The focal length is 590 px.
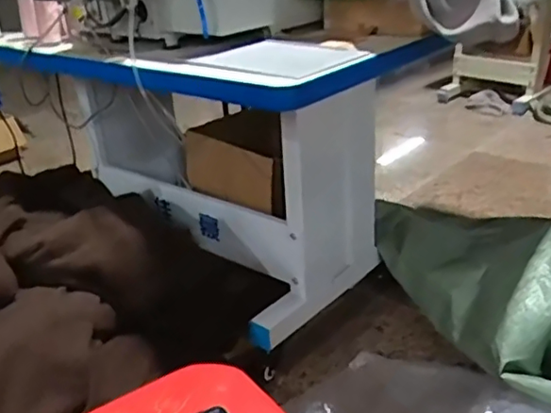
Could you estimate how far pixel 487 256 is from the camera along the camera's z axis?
142.5 centimetres

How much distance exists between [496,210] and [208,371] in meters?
1.816

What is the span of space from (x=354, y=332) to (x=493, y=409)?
1.429 feet

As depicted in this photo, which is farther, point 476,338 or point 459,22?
point 476,338

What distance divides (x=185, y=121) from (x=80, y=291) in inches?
55.87

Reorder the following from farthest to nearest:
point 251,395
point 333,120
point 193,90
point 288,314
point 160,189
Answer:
point 160,189
point 288,314
point 333,120
point 193,90
point 251,395

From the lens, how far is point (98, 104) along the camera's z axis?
70.01 inches

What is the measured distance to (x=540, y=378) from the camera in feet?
3.838

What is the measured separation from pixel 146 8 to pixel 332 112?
464 mm

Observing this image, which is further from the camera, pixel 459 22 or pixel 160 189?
pixel 160 189

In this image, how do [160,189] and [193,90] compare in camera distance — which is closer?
[193,90]

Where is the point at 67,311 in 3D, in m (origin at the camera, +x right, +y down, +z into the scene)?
(-0.370, 0.187, 1.049)

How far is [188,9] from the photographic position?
1.184 m

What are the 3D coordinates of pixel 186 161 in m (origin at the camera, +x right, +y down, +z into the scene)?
(-0.277, -0.139, 1.835)

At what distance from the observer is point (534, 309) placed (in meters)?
1.203

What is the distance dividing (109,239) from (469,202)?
1569 millimetres

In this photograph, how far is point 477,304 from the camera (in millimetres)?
1240

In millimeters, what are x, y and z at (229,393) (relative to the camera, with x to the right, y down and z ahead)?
(-50, 207, 647)

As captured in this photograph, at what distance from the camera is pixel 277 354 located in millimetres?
1440

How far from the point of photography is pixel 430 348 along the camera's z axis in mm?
1425

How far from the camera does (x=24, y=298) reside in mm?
1063

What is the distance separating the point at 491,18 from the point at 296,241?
0.624m

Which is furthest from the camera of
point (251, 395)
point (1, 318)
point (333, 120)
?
point (333, 120)
